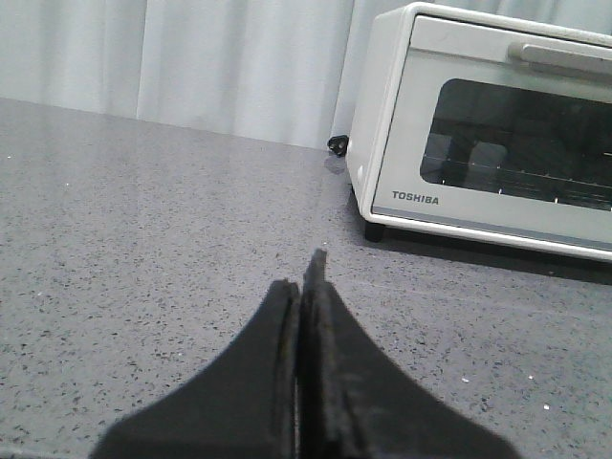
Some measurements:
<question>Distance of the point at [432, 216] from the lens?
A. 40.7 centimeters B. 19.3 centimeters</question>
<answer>A.</answer>
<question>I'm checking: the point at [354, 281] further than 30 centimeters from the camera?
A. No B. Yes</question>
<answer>B.</answer>
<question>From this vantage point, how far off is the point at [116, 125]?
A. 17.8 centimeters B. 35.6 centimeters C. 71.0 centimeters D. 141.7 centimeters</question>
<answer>C.</answer>
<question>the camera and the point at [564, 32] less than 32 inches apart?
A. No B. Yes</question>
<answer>B.</answer>
